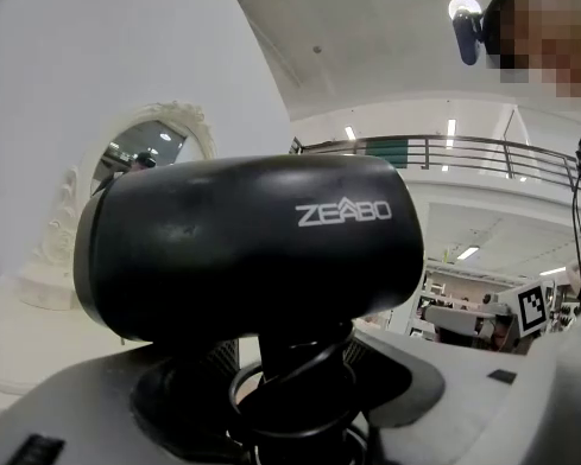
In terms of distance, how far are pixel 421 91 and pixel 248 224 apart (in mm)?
4819

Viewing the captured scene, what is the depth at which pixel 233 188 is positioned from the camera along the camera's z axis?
0.067 meters

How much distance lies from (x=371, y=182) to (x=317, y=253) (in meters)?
0.041

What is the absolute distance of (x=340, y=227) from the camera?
0.067m

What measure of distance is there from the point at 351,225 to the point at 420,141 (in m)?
3.712

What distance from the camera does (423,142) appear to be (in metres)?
2.513

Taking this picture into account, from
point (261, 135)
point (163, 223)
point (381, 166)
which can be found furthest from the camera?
point (261, 135)

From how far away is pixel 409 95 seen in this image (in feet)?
9.342

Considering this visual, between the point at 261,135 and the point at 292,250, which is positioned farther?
the point at 261,135

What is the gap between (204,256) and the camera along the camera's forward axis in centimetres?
6.0

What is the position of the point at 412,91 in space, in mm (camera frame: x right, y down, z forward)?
(2578, -3007, 2784)

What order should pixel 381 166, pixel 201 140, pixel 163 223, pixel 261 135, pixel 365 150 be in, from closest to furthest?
pixel 163 223, pixel 381 166, pixel 201 140, pixel 261 135, pixel 365 150

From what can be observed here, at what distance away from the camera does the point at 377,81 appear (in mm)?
3163

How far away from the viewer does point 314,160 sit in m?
0.080

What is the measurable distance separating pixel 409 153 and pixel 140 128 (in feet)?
11.268

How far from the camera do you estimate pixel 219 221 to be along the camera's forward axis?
0.203 ft

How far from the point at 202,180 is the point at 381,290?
0.297 ft

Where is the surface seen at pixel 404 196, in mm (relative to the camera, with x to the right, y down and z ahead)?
(53, -17, 75)

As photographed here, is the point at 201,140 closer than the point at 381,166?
No

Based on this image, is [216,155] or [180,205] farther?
[216,155]

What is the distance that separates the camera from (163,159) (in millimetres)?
621

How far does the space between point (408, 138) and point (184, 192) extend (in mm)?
3806

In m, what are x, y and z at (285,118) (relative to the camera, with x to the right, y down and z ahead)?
(-0.035, -0.833, 1.175)
